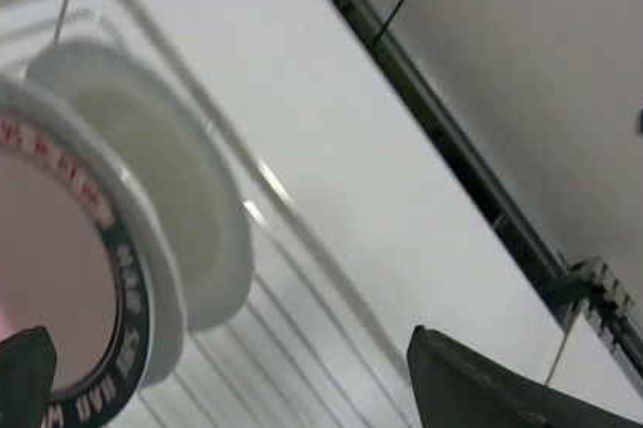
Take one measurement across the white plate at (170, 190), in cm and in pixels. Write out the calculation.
Real span ≈ 16.1 cm
Edge pixels: (73, 38), (245, 302)
Span in pixels = √((245 - 73)² + (302 - 38)²) = 315 px
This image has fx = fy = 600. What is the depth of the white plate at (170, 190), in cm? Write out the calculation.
Depth = focal length × real span / span in pixels = 600 × 16.1 / 315 = 30.7 cm
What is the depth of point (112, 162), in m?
0.24
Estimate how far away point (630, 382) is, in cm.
80.5
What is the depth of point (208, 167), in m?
0.29
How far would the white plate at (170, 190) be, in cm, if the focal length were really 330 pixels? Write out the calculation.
Depth = focal length × real span / span in pixels = 330 × 16.1 / 315 = 16.9 cm
